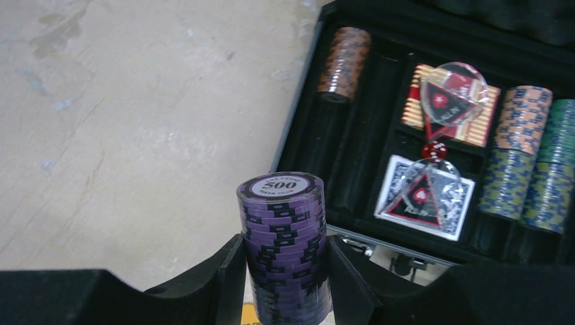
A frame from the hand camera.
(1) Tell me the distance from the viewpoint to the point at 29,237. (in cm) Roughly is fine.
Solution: It's roughly 32 centimetres from the lens.
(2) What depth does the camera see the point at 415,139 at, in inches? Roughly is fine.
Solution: The point at 415,139 sits about 12 inches away.
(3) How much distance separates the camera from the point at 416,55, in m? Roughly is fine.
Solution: Estimated at 0.31 metres.
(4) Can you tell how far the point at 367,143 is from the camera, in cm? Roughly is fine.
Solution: Depth: 32 centimetres.
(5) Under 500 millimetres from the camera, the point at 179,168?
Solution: Yes.
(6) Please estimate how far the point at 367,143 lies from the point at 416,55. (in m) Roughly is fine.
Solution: That's roughly 0.10 metres.
